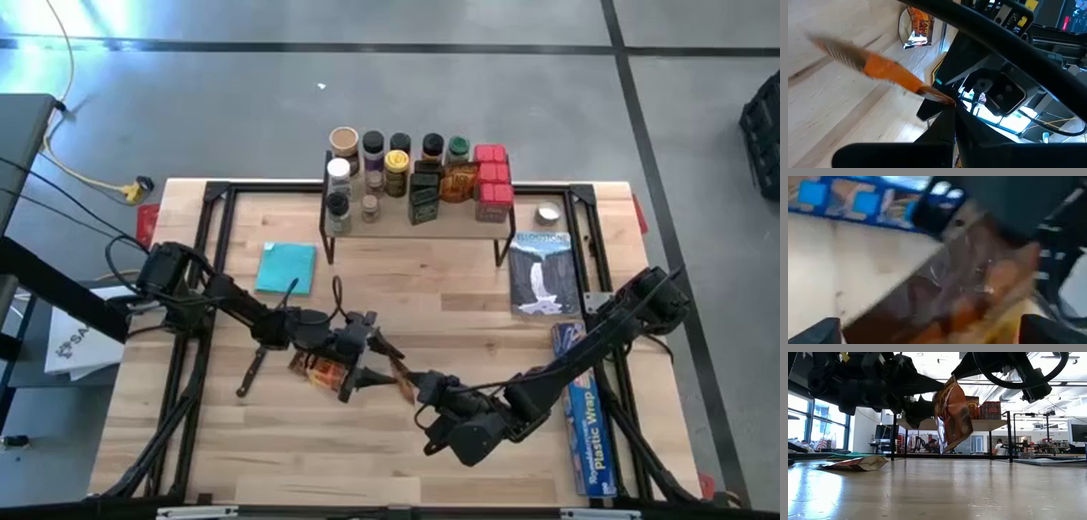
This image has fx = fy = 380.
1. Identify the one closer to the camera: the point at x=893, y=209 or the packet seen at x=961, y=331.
the packet seen at x=961, y=331
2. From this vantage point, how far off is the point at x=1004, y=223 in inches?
approximately 4.6 inches
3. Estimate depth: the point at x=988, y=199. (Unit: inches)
approximately 4.7 inches
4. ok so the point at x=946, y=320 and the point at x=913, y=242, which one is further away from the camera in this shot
the point at x=913, y=242
